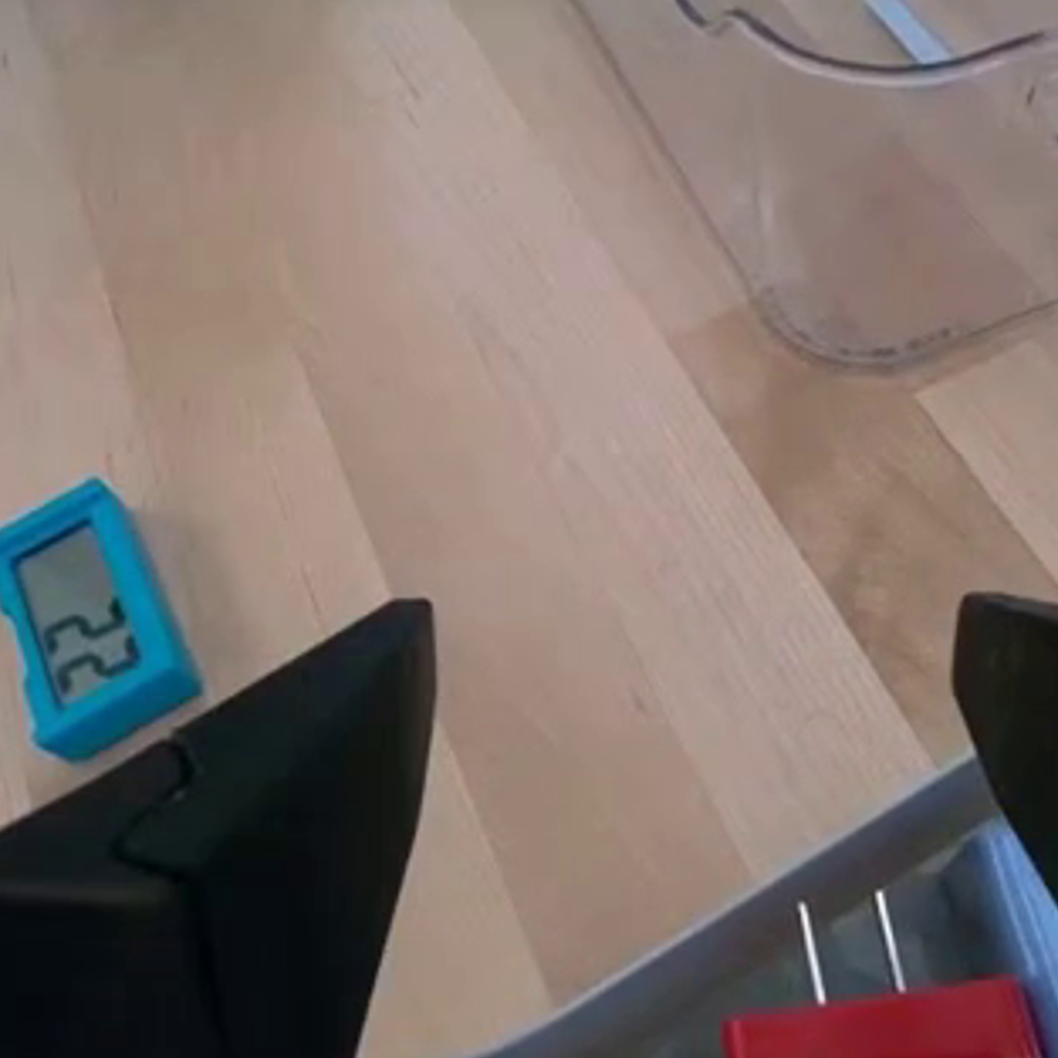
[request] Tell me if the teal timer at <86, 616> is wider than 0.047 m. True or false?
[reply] False
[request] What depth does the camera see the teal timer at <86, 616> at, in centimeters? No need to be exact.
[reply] About 26 cm
